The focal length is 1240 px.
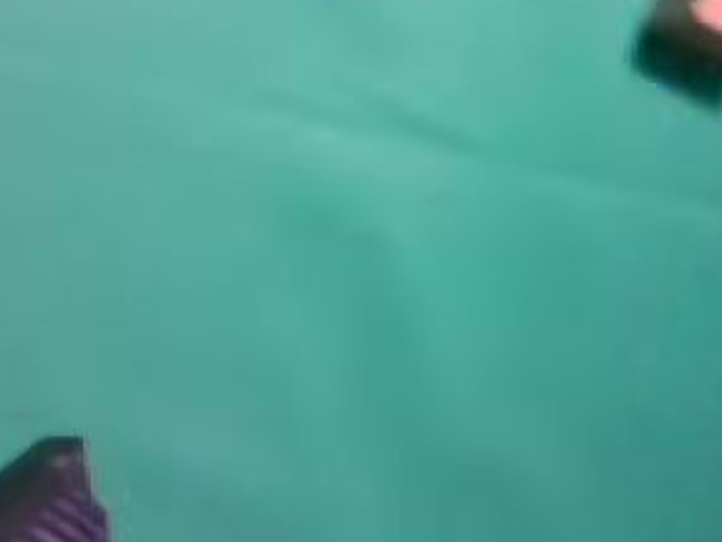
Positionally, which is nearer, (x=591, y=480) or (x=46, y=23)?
(x=46, y=23)

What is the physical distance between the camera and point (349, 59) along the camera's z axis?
299 millimetres

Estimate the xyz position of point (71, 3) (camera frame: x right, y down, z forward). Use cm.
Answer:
(-6.6, -6.1, 28.6)

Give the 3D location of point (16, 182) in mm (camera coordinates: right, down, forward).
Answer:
(-77, -20, 287)

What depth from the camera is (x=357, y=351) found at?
0.306 meters

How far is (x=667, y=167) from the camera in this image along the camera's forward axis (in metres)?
0.319

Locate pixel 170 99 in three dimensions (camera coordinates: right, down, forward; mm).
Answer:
(-44, -40, 292)

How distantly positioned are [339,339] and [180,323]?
0.038 m

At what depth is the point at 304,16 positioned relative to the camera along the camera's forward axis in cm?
29.6

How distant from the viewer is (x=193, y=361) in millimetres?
299

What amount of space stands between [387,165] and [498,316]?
0.157 ft

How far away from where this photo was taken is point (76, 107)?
288 mm

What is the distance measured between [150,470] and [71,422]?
0.021 m

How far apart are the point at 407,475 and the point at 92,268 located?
9.1cm

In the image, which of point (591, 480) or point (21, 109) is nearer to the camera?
point (21, 109)

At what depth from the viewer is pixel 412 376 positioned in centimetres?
31.0

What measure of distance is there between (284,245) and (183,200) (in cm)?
2.6

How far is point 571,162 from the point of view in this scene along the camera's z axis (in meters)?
0.313

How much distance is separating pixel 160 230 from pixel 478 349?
8.4 centimetres

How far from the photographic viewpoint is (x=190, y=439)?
0.985 feet
